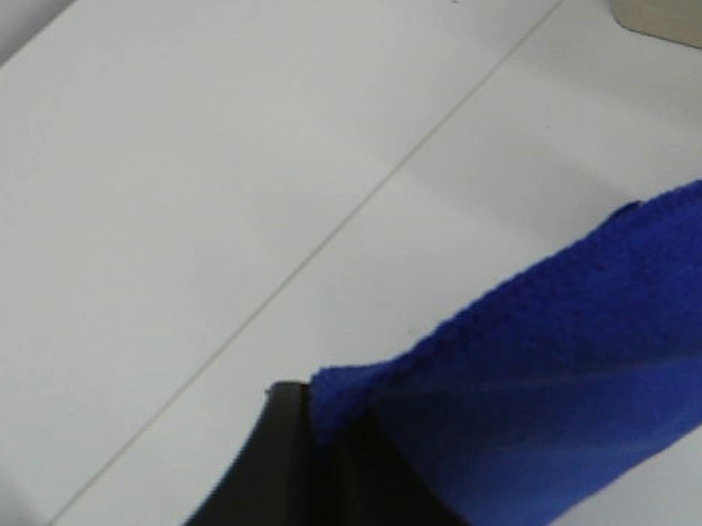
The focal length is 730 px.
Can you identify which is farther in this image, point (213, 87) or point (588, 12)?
point (213, 87)

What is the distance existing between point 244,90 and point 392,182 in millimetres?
231

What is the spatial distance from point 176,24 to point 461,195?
46.5cm

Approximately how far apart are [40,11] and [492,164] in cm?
68.9

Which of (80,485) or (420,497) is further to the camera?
(80,485)

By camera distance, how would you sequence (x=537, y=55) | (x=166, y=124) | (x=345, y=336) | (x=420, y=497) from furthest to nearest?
(x=166, y=124), (x=537, y=55), (x=345, y=336), (x=420, y=497)

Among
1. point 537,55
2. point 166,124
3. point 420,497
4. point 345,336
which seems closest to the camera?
point 420,497

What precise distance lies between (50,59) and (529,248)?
0.684m

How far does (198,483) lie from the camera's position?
2.030 ft

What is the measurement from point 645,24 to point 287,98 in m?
0.360

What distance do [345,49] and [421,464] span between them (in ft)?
2.401

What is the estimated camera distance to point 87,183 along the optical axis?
2.691 feet

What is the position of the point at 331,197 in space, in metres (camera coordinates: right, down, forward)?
(-0.019, -0.065, 0.719)

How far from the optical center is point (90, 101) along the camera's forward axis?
0.885 m

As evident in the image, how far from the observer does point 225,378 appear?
65.8 cm

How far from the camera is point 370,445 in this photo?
0.312 ft

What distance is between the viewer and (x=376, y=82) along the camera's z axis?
773mm

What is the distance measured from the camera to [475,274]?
638mm

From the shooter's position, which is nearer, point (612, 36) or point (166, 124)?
point (612, 36)

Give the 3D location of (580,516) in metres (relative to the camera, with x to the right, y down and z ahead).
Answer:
(0.160, 0.177, 0.530)

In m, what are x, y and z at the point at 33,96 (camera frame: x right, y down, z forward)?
(-0.411, -0.215, 0.922)

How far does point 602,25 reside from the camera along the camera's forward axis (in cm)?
72.1

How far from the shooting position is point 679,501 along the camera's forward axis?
0.518 meters
